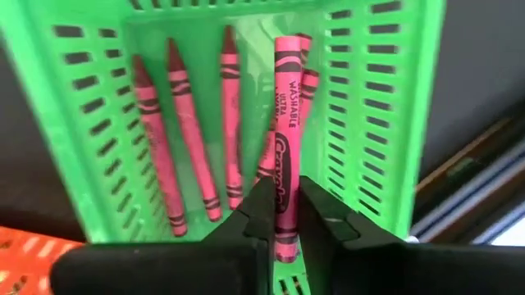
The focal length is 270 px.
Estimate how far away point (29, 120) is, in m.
0.113
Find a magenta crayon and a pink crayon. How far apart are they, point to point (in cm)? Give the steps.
Magenta crayon: at (179, 80), depth ~ 11.6 cm
Pink crayon: at (289, 69), depth ~ 8.9 cm
Offset in the image plane ~ 4.5 cm
Depth offset = 11.6 - 8.9 = 2.7 cm
Distance = sqrt(offset in the image plane**2 + depth offset**2) = sqrt(4.5**2 + 2.7**2) = 5.2 cm
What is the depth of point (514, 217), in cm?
19.7
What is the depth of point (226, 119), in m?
0.125
